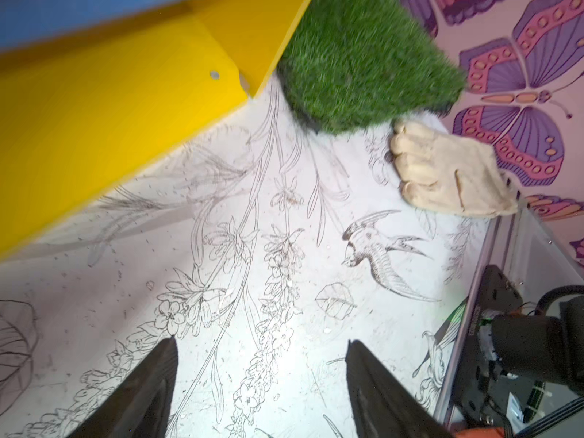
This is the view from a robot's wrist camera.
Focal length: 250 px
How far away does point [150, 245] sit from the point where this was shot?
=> It's 17.9 centimeters away.
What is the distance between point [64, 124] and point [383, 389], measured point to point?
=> 24.1 centimeters or so.
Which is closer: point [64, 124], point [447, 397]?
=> Point [64, 124] is closest.
